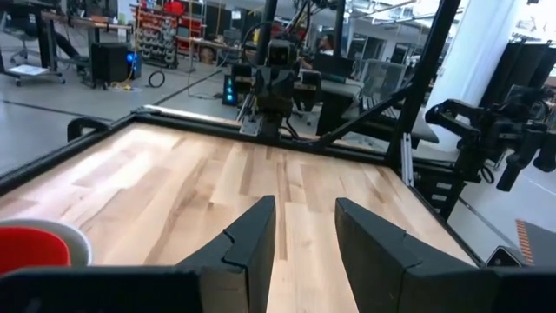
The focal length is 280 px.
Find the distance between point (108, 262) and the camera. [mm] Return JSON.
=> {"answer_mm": 325}
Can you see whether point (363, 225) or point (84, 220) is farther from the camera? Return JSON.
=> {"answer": "point (84, 220)"}
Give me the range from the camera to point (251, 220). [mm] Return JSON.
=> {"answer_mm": 84}
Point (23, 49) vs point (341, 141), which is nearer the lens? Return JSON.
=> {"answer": "point (341, 141)"}
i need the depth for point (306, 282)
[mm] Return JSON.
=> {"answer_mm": 354}
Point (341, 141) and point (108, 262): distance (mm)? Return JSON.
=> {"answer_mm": 695}
